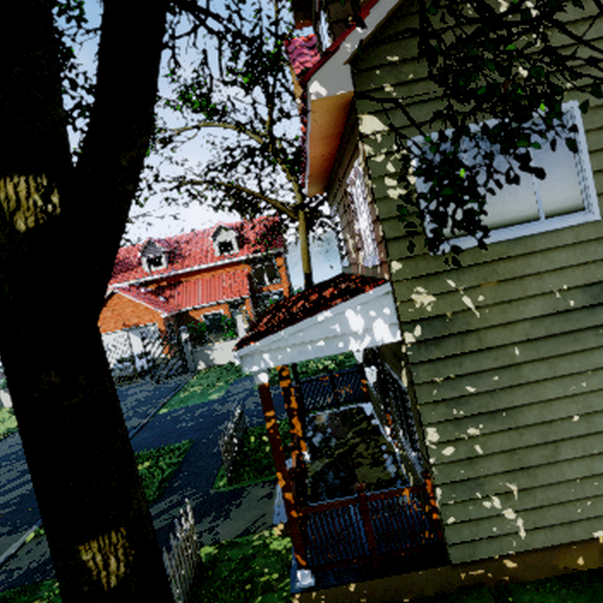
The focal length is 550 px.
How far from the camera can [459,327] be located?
21.6 ft

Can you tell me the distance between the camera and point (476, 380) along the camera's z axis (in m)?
6.63

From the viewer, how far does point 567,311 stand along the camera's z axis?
658 cm

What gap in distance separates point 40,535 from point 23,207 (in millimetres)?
12272

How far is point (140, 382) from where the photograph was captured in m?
31.5

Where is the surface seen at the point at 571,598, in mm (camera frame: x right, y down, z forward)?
(3027, 3341, 6350)

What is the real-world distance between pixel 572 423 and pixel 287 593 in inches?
171

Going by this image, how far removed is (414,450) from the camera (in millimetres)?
8182

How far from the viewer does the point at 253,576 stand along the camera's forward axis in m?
8.20

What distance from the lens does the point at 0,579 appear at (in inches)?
400

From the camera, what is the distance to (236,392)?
72.9 feet

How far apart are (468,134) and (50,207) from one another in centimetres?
299

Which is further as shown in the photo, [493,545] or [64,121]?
[493,545]

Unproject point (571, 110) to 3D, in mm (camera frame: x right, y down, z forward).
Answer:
(3118, -2217, 6436)

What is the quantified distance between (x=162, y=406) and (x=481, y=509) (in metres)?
18.4

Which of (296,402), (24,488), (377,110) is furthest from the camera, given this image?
(24,488)

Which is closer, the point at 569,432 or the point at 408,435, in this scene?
the point at 569,432

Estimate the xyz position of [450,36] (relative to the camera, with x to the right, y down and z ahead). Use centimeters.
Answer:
(172, -307, 637)

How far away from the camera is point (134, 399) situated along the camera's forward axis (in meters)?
26.3

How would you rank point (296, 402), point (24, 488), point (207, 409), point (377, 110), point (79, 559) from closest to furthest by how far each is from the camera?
point (79, 559), point (377, 110), point (296, 402), point (24, 488), point (207, 409)

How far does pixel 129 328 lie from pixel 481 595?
3562 cm

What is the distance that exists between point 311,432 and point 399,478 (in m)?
3.93

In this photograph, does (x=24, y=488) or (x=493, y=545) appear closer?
(x=493, y=545)
